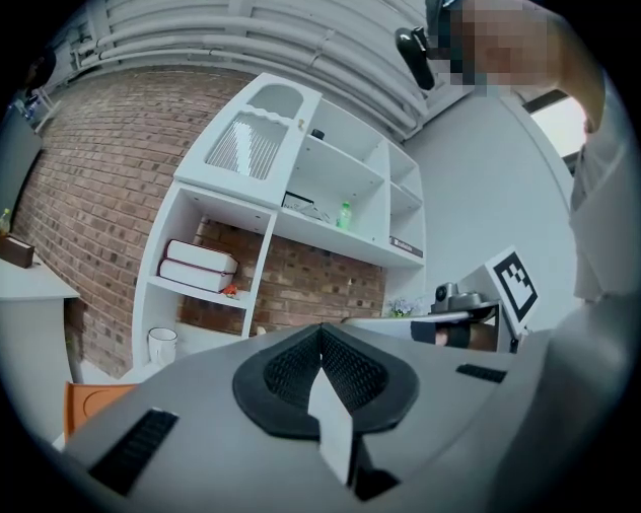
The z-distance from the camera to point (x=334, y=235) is 19.9 inches.
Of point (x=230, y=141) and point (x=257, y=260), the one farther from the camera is point (x=257, y=260).
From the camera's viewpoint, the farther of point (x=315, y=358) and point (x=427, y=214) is point (x=427, y=214).
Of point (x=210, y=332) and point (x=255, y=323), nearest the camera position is point (x=210, y=332).
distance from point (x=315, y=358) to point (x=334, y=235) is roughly 17.0 inches
